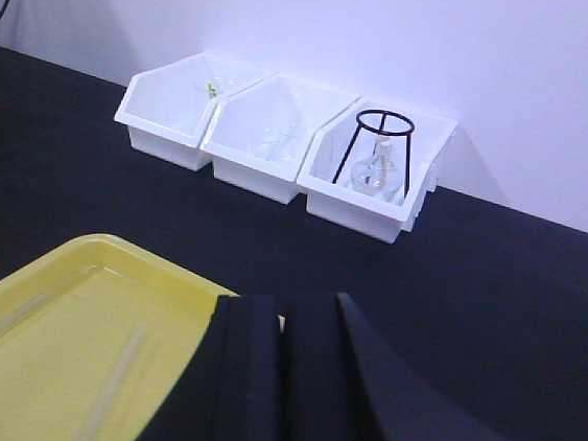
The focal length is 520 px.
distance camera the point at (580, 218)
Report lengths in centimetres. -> 77.4
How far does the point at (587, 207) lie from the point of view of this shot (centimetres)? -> 76.1
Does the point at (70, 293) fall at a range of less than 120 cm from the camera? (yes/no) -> Yes.
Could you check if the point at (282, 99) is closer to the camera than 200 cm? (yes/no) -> Yes.
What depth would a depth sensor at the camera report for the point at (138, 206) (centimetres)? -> 68.8
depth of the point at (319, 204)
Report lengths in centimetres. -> 70.5
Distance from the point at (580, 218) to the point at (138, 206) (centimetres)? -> 63.3
